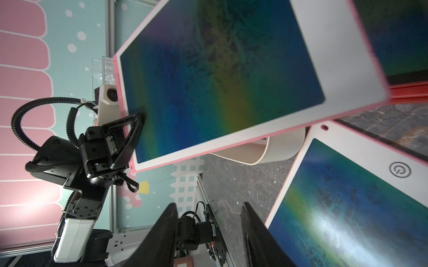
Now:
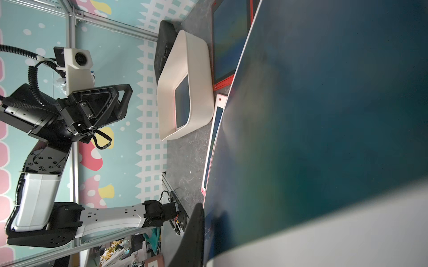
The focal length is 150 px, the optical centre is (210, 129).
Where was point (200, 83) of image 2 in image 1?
hidden
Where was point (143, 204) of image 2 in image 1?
[176, 224]
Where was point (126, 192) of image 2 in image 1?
[160, 190]
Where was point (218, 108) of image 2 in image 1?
[315, 141]
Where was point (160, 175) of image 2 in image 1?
[195, 177]
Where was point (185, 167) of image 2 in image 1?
[229, 190]
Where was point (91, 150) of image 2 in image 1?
hidden
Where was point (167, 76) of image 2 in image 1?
hidden
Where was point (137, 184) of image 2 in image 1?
[172, 184]
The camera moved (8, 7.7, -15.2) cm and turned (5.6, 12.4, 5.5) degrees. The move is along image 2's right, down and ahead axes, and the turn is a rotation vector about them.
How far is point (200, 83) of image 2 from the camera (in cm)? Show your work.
In image 1: hidden, so can't triangulate
Depth by eye: about 37.2 cm
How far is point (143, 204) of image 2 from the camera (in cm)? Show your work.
In image 1: (176, 224)
Lens distortion: small, but non-square pixels can throw off triangulation
Depth by eye: about 57.6 cm
